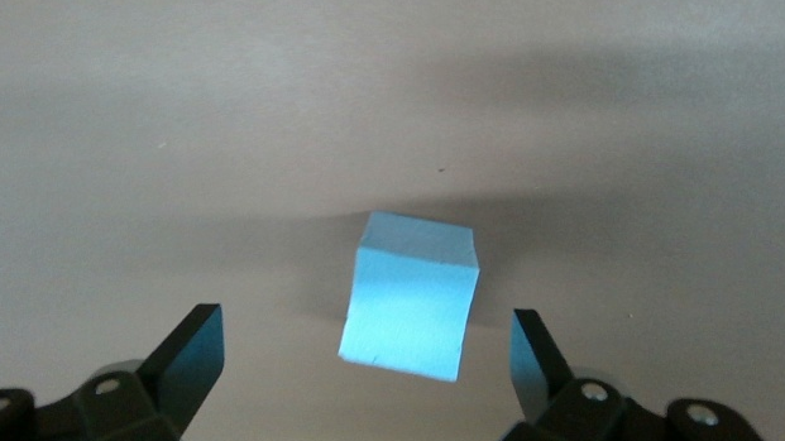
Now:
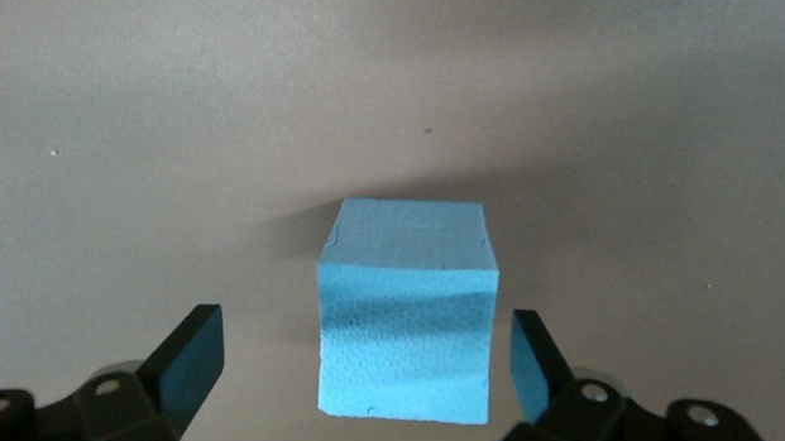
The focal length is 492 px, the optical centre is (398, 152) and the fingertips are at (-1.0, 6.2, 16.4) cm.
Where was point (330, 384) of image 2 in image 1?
[350, 336]
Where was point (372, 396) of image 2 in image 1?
[378, 348]
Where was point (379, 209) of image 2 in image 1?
[398, 221]
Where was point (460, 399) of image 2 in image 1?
[440, 358]
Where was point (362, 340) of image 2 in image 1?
[378, 306]
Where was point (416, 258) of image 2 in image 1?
[424, 254]
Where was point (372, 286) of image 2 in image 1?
[392, 267]
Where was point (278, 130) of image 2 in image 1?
[319, 156]
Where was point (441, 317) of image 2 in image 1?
[436, 296]
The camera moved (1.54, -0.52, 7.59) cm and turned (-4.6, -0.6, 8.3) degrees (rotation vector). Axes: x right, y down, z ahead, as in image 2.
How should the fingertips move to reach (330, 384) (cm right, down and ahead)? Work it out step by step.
In image 1: (350, 336)
Lens distortion: small
Without the rotation = (350, 336) rotated by (4.6, 0.6, -8.3) degrees = (380, 297)
Parallax in y = 297 - 384 = -87 px
Pixels from centre = 297 - 152 = 145 px
Depth = (focal length * move down - pixels from centre * move ahead) / parallax = (492 * (-0.52) - 145 * 7.59) / (-87) = (-255.84 - 1100.55) / (-87) = -1356.39 / (-87) = 15.6 cm
Right of the camera: about -2.2 cm
Down from the camera: about 7.5 cm
Offset = (right, down, depth) - fingertips = (-2.2, 7.5, 15.6) - (-1.0, 6.2, 16.4) = (-1.2, 1.3, -0.8) cm
Would the fingertips close on that exact spot? maybe
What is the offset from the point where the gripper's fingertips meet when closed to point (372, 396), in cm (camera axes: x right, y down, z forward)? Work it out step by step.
In image 1: (378, 348)
Lens distortion: small
Without the rotation = (378, 348) rotated by (4.6, 0.6, -8.3) degrees = (409, 304)
Parallax in y = 304 - 396 = -92 px
Pixels from centre = 304 - 152 = 152 px
Depth = (focal length * move down - pixels from centre * move ahead) / parallax = (492 * (-0.52) - 152 * 7.59) / (-92) = (-255.84 - 1153.68) / (-92) = -1409.52 / (-92) = 15.3 cm
Right of the camera = (x - centre x) * depth / focal length = (372 - 398) * 15.3 / 492 = -0.8 cm
Down from the camera = (y - centre y) * depth / focal length = (396 - 152) * 15.3 / 492 = 7.6 cm
Offset = (right, down, depth) - fingertips = (-0.8, 7.6, 15.3) - (-1.0, 6.2, 16.4) = (0.2, 1.4, -1.1) cm
Would the fingertips close on that exact spot? maybe
